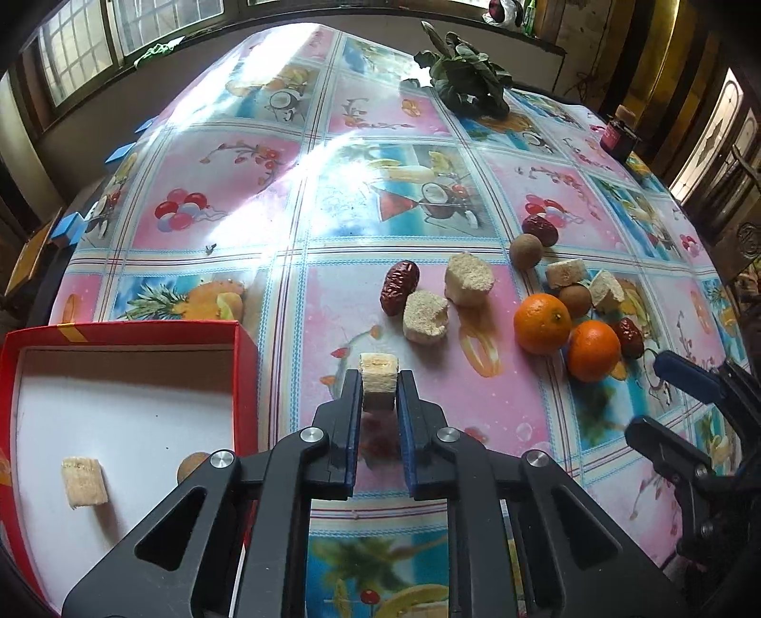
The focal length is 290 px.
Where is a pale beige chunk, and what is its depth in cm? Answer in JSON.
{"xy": [379, 388], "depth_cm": 11.1}
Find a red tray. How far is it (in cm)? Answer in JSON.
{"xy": [129, 328], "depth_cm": 11.4}
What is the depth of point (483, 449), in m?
0.072
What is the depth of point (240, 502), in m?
0.061
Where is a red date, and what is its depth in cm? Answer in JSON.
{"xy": [400, 288], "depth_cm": 15.0}
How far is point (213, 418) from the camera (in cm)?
12.1
